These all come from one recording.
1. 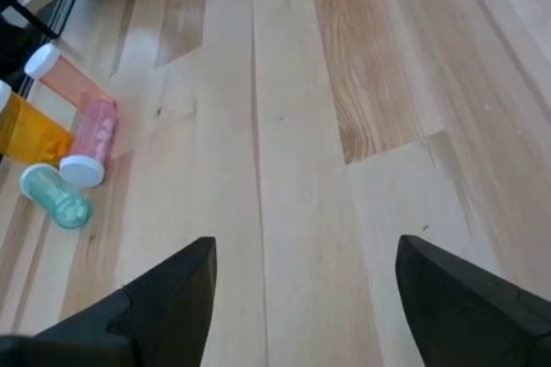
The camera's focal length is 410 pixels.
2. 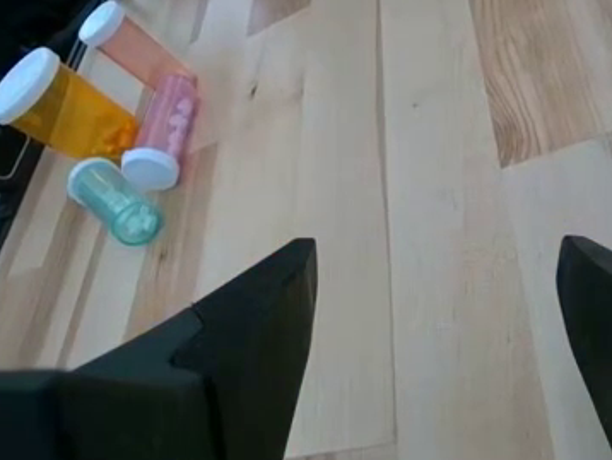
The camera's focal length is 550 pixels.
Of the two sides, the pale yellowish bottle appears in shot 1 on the left.
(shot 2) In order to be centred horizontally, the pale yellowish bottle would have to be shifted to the right.
